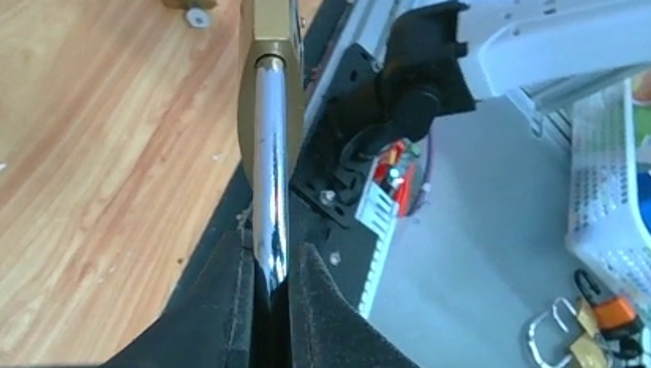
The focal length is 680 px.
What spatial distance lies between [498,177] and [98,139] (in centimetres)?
48.6

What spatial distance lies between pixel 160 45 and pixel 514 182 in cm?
46.6

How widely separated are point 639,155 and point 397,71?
0.409 m

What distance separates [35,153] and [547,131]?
686 millimetres

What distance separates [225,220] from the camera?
510 mm

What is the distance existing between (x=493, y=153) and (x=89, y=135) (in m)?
0.498

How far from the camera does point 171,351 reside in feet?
0.264

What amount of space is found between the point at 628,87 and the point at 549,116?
0.103 meters

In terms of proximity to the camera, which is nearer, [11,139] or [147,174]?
[11,139]

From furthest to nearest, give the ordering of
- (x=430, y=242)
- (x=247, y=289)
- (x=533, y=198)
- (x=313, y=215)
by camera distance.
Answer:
(x=533, y=198)
(x=430, y=242)
(x=313, y=215)
(x=247, y=289)

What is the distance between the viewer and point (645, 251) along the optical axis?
76.0 cm

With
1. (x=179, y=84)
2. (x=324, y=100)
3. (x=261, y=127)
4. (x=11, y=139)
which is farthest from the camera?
(x=324, y=100)

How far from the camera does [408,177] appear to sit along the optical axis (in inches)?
26.42

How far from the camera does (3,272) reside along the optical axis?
0.384 m

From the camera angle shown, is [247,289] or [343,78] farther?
[343,78]

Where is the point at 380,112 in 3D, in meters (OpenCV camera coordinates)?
(0.043, -0.059, 0.566)

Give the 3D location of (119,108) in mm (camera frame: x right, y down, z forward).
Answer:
(-148, -54, 476)

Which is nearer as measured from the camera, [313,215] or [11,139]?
[11,139]

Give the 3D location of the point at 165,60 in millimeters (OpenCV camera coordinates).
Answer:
(-125, -96, 520)

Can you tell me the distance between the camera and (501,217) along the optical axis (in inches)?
30.32

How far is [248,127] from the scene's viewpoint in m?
0.149

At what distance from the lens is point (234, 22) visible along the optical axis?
58.7 centimetres

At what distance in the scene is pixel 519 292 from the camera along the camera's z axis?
0.740m
